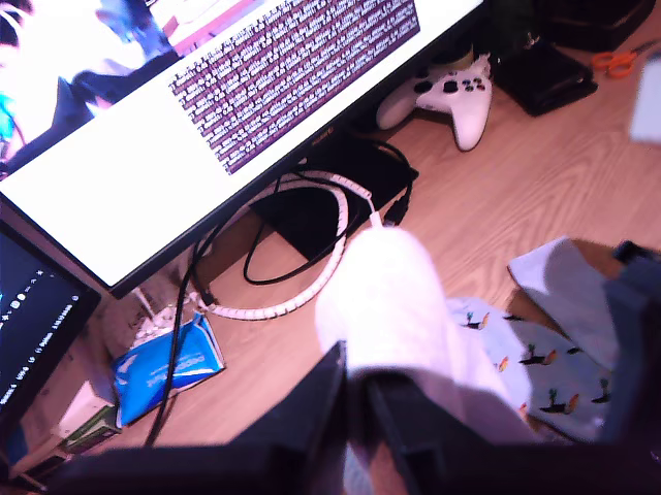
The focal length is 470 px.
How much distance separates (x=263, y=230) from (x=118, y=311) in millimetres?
198

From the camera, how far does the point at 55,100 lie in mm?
346

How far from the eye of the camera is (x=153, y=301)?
1.827 ft

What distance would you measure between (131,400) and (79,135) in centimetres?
26.7

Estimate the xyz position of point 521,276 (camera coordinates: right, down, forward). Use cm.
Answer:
(17.9, 2.3, 45.8)

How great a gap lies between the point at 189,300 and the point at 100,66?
0.283 metres

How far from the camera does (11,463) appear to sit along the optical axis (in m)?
0.432

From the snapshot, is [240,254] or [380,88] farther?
[240,254]

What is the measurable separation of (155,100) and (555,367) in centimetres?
40.2

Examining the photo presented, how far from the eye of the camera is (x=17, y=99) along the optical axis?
1.090ft

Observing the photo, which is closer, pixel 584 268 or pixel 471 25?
pixel 584 268

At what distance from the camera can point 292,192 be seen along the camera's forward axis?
24.33 inches

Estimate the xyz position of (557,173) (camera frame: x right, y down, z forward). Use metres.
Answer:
(0.248, -0.090, 0.529)

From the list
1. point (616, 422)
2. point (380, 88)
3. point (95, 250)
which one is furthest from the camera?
point (380, 88)

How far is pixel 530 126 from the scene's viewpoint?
58.5cm

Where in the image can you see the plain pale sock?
(398, 299)

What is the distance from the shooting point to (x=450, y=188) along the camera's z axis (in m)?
0.564

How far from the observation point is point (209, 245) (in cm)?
61.0
